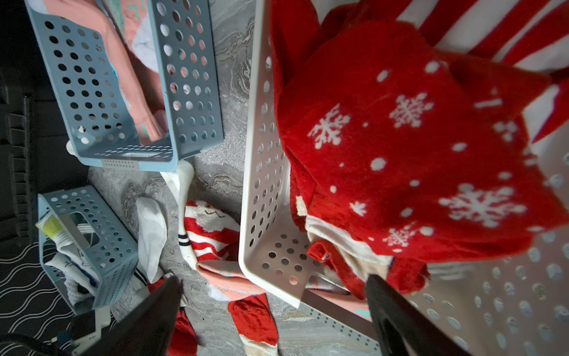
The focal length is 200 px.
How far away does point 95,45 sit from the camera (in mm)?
287

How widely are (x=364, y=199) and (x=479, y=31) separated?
91mm

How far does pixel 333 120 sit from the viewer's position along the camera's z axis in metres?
0.106

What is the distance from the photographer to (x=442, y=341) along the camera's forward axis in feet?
0.193

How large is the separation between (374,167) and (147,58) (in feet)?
0.779

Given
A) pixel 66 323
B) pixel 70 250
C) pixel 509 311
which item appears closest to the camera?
pixel 509 311

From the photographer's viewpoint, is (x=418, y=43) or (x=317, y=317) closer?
(x=418, y=43)

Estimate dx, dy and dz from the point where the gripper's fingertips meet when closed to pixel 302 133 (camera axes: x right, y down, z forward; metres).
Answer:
(0.015, -0.073, 0.021)

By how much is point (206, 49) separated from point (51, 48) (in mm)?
207

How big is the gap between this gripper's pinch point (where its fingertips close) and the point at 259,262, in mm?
110

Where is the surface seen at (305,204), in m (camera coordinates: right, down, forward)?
(0.026, 0.024, 0.174)

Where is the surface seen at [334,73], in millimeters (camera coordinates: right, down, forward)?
(30, -48, 101)

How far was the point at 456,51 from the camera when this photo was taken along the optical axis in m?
0.100

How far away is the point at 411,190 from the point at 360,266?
92 mm

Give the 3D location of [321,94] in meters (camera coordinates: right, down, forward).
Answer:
(0.024, -0.039, 0.105)

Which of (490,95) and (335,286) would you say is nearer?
(490,95)

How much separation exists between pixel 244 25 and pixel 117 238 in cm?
45.7

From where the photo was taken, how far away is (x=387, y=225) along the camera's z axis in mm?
111

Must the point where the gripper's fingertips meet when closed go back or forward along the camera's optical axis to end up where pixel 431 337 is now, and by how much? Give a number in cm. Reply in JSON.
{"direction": "back", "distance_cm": 3.5}

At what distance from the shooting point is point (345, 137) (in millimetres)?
106

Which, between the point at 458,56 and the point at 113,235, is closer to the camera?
the point at 458,56

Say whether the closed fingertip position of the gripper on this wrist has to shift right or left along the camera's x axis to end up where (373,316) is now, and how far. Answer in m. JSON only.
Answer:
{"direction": "right", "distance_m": 0.044}

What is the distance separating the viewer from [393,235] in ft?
0.367

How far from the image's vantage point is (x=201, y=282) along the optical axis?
37.7 centimetres

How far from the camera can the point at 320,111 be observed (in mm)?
107

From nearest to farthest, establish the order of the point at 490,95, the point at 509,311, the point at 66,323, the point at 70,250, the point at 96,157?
1. the point at 490,95
2. the point at 509,311
3. the point at 96,157
4. the point at 70,250
5. the point at 66,323

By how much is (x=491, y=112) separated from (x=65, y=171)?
608 millimetres
